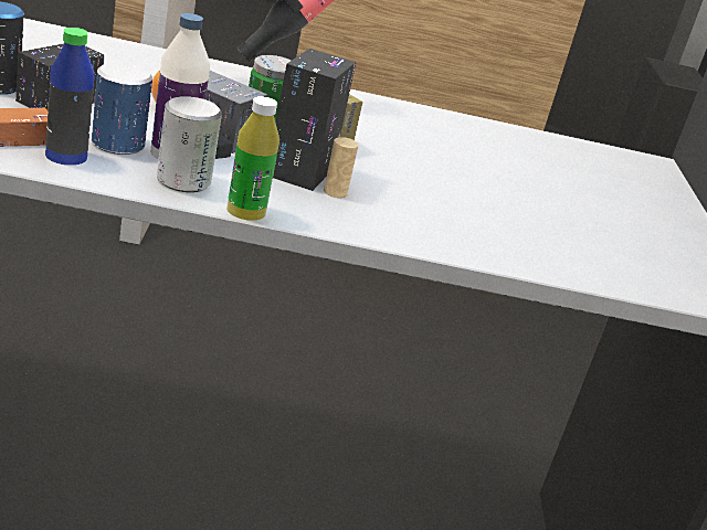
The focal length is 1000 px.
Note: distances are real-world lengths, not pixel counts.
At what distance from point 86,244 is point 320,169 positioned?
5.163ft

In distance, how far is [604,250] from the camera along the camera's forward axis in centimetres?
145.8

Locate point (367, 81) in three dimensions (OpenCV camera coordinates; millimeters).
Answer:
(40, -536, 2910)

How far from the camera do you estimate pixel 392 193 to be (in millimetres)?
1474

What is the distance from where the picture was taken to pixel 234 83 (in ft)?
4.941

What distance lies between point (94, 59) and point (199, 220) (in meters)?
0.363

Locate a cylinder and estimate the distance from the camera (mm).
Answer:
[340,167], 1398 mm

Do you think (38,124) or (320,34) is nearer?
(38,124)

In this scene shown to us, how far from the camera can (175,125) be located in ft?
4.238

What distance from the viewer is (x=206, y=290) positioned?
2.750 m

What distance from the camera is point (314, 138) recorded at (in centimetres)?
138.8

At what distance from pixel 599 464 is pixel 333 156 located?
92.0cm

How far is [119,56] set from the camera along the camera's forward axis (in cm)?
173.0

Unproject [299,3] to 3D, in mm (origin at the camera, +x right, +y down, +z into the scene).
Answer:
(-86, -418, 1601)

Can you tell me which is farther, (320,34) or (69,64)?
(320,34)

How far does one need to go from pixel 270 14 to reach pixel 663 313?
77.8 cm

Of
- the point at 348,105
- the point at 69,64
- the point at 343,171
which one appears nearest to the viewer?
the point at 69,64

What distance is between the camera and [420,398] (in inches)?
99.30
